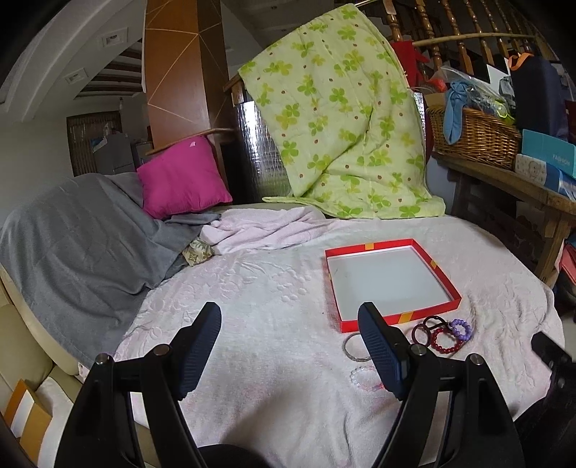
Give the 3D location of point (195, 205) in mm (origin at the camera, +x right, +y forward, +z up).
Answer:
(-380, 848, 172)

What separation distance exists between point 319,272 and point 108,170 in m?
4.164

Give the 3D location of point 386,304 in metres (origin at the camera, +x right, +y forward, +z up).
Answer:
(0.203, 0.410, -0.117)

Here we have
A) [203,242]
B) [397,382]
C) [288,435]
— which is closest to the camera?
[397,382]

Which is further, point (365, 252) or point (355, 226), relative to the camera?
point (355, 226)

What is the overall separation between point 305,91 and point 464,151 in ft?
2.580

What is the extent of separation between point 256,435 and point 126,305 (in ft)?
1.745

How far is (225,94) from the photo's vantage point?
101.6 cm

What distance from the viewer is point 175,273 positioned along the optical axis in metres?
0.670

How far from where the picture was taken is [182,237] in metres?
0.732

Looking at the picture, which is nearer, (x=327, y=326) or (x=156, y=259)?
(x=327, y=326)

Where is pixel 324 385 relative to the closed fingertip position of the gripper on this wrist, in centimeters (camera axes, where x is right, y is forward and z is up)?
(5.8, 15.9, -17.9)

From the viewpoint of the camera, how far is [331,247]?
26.66 inches

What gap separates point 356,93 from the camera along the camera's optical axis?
0.849m

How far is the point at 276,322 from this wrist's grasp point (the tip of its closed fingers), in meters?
0.320

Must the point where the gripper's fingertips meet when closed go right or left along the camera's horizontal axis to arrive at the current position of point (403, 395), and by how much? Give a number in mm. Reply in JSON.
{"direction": "right", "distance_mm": 42}

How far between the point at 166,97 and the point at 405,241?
125.1 cm

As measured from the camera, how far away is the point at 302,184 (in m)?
1.045

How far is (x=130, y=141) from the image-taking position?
3.178 m

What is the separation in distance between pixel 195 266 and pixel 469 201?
57.59 inches

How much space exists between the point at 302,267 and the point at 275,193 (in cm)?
71.7

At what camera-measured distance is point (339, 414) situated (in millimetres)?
243

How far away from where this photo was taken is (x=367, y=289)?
1.502 ft

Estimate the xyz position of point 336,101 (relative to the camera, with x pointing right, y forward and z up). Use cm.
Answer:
(23.3, 86.9, 69.2)

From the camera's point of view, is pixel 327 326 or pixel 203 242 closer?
pixel 327 326

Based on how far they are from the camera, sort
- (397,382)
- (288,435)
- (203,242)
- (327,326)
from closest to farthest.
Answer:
(397,382) → (288,435) → (327,326) → (203,242)

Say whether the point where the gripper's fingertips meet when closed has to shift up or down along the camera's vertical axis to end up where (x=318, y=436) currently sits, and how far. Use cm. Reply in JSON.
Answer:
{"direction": "down", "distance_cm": 22.4}
